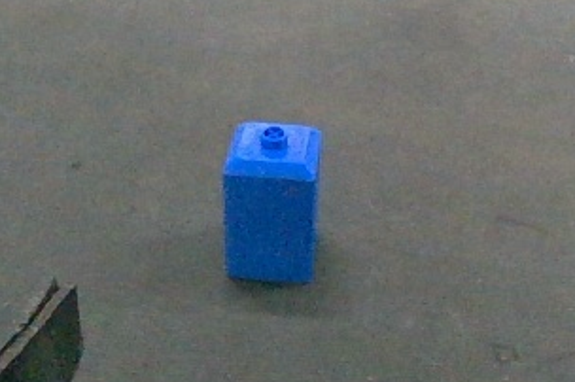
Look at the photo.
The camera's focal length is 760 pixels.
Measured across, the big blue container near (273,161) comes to 4 centimeters.
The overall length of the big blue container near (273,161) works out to 8 centimeters.
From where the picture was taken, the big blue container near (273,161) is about 37 centimeters away.
